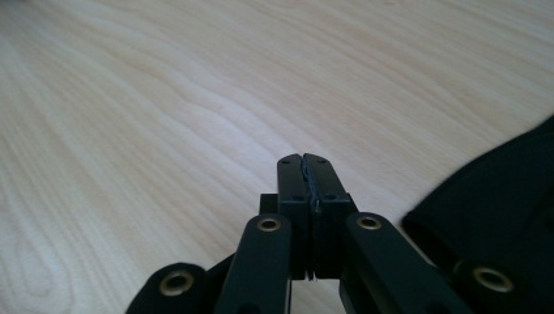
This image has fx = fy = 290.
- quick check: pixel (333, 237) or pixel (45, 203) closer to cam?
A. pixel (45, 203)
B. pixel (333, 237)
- B
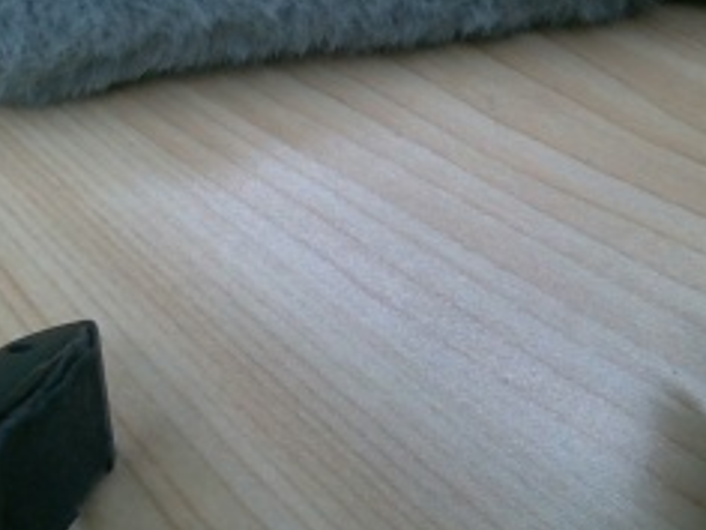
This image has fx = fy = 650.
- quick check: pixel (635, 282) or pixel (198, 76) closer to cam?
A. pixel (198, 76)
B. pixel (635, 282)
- B
